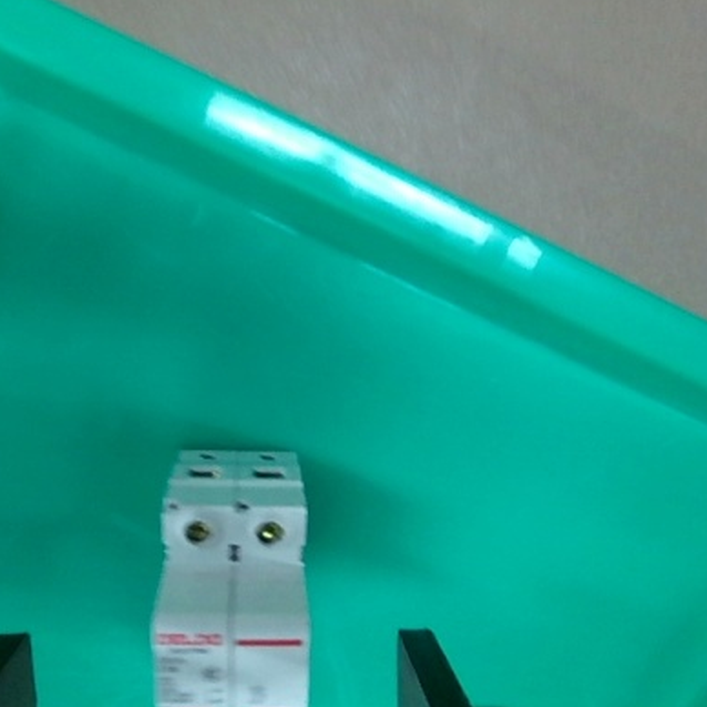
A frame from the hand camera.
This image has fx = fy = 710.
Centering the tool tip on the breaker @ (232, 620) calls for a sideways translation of four millimetres right.
